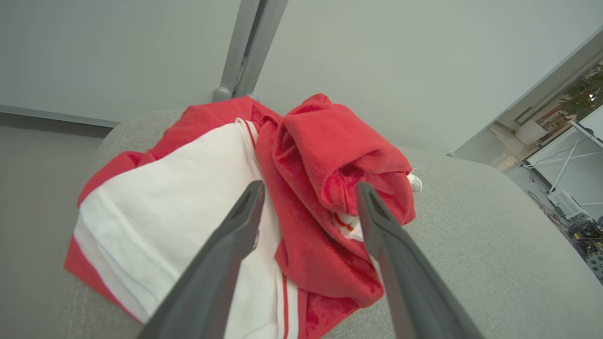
### Which is nearest the camera out of pixel (238, 217) and pixel (142, 157)? Format: JSON
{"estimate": "pixel (238, 217)"}

### Compute the depth of the clothing seen at (301, 202) in camera coordinates. Report lengths in centimetres. Format: JSON
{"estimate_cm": 13.9}

### what depth is pixel (428, 202) at
Report lengths in centimetres. Format: JSON
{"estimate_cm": 36.9}

### Need to know the nearer one: pixel (193, 166) or pixel (153, 73). Format: JSON
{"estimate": "pixel (193, 166)"}

